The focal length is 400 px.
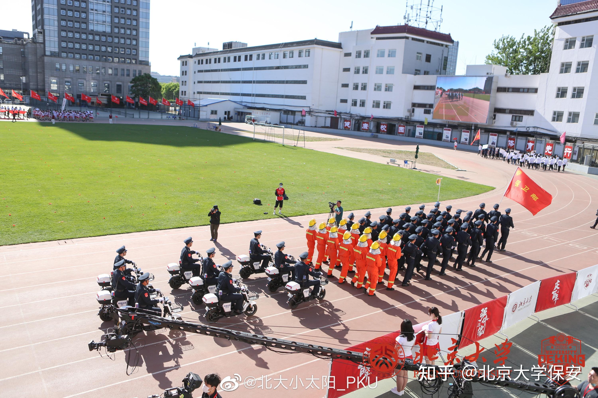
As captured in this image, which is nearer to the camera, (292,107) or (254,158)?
(254,158)

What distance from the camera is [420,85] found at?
65.4 metres

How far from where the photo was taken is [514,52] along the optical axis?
71125 millimetres

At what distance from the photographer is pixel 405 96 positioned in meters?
65.9

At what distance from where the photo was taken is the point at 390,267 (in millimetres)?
11930

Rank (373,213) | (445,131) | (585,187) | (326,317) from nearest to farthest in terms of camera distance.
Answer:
1. (326,317)
2. (373,213)
3. (585,187)
4. (445,131)

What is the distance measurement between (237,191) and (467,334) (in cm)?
1666

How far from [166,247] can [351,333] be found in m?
7.54

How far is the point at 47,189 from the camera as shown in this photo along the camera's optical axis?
65.4 ft

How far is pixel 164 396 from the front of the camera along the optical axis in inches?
227

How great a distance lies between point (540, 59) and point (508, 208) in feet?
216

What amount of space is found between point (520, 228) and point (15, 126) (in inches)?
1969

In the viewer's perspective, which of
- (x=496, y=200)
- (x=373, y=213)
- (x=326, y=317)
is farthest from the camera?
(x=496, y=200)

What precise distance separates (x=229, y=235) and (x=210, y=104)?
6853 centimetres

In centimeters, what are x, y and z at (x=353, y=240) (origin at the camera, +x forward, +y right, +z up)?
(1264, 170, -131)

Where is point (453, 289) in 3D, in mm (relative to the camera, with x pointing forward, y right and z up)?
(12656, 4869, -2856)

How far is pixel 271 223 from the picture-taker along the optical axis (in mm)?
18016

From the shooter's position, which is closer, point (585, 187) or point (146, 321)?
point (146, 321)

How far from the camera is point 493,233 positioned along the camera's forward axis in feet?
49.3

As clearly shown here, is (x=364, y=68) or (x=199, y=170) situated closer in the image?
(x=199, y=170)

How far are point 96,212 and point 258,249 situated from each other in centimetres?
932

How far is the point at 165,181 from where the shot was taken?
24016 mm

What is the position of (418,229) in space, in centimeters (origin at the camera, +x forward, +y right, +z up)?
(1334, 396, -101)
